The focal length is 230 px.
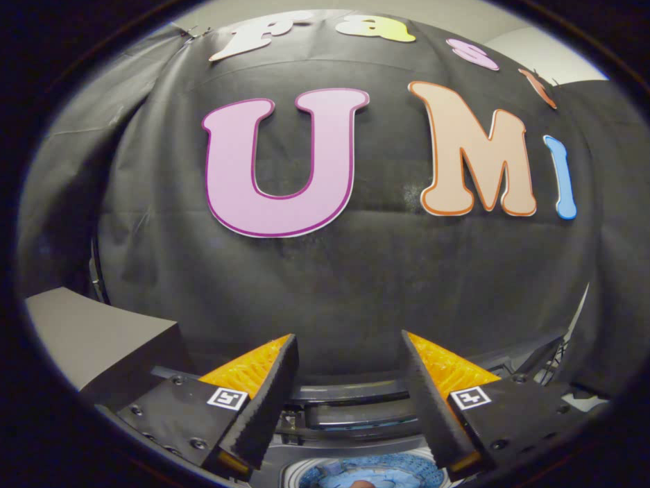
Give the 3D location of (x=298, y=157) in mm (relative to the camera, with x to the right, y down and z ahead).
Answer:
(-39, -133, 288)

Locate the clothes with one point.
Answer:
(377, 475)

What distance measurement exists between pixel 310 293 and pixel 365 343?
0.122m

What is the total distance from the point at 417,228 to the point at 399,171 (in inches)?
3.58

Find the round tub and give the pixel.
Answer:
(294,475)

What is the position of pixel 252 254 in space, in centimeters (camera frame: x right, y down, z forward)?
(-10.2, 1.6, 30.6)

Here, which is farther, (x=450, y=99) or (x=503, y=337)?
(x=503, y=337)

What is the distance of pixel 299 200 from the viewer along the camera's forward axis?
0.290 meters

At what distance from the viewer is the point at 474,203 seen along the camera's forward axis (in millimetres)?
275

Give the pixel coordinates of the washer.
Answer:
(349,409)

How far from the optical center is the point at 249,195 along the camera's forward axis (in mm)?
296

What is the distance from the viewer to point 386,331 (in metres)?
0.305

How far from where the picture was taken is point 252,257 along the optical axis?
0.306 m

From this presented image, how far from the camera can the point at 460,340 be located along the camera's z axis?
0.995ft

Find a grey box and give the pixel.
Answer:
[93,334]

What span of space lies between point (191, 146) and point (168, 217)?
0.140 metres

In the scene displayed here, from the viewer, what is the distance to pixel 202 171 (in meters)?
0.305

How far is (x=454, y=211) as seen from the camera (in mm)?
277

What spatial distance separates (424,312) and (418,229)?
14.2 cm
